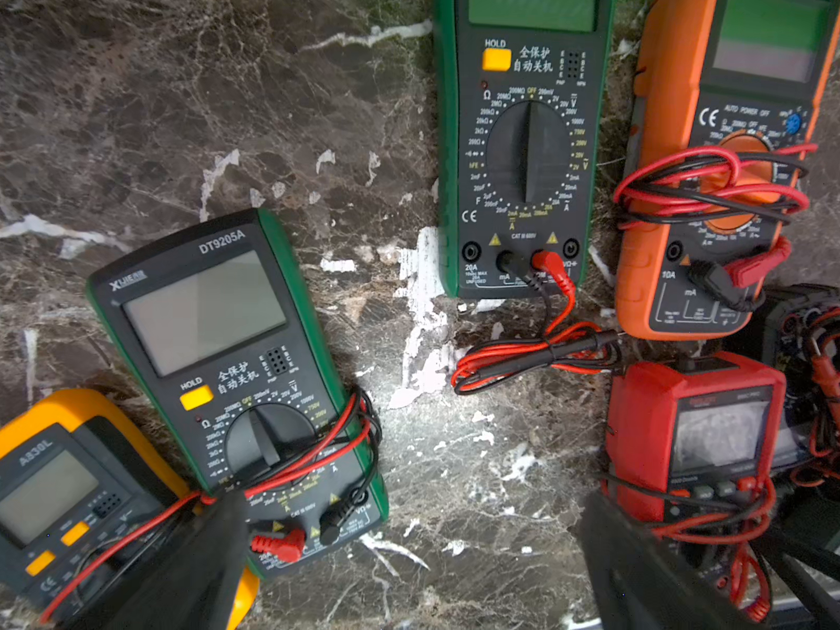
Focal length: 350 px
* **lateral move to align with the green multimeter at (x=237, y=377):** Left: 3.3 inches
* **the red multimeter at (x=685, y=430) side relative to gripper (left/right):** Right
* **the green multimeter at (x=237, y=377) forward offset from the fingertips along the gripper's pointing direction:** 2.9 inches
